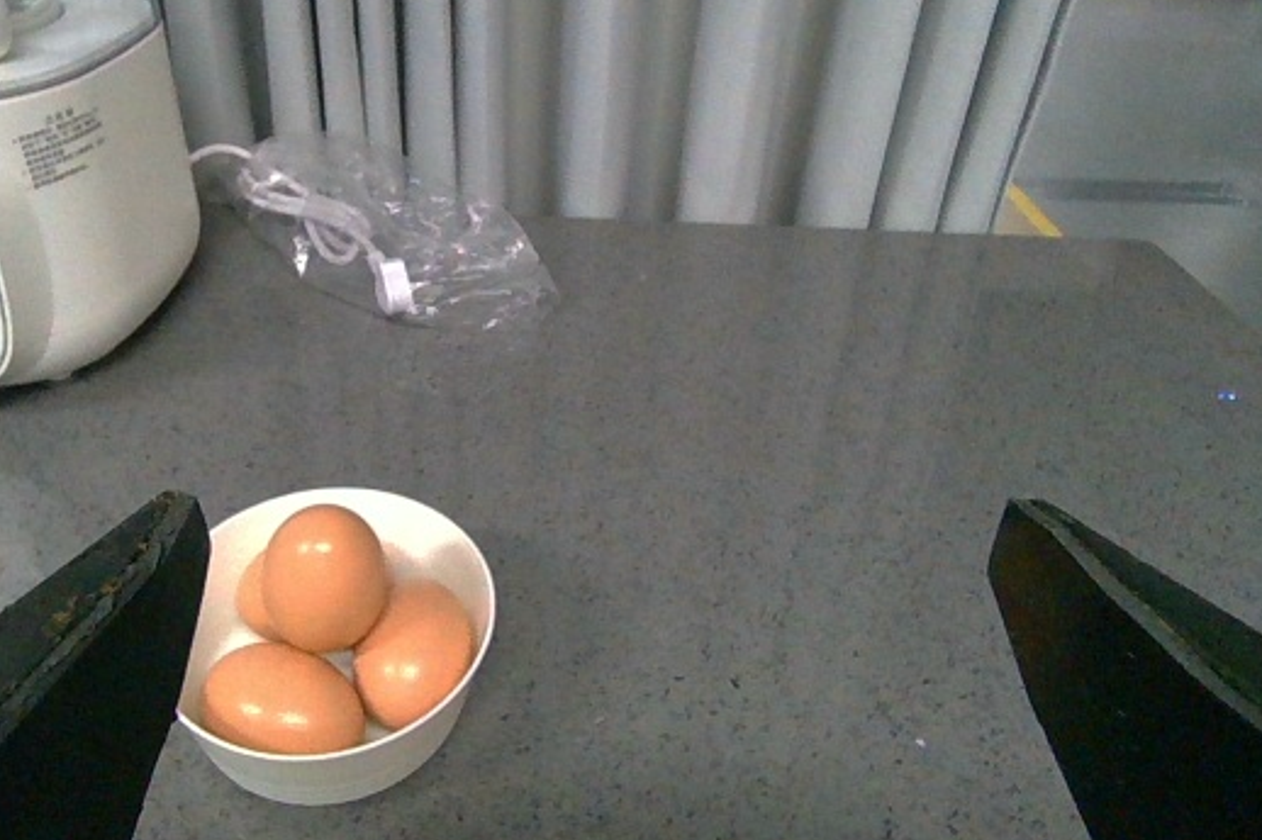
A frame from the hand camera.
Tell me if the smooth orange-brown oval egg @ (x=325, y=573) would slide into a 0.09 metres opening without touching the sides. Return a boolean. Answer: True
